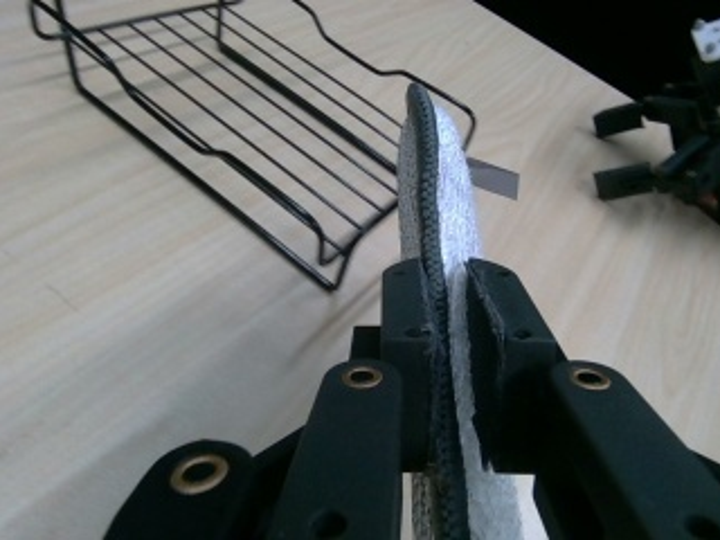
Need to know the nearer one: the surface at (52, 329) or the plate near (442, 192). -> The plate near (442, 192).
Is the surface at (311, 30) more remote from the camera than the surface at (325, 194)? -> Yes.
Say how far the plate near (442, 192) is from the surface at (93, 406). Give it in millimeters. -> 155 mm.
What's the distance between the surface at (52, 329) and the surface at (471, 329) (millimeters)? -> 183 mm.
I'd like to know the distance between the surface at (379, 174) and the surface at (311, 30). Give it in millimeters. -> 178 mm.
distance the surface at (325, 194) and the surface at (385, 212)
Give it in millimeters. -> 38 mm.
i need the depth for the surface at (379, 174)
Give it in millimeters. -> 318 mm.
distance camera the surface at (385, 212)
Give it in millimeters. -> 294 mm.
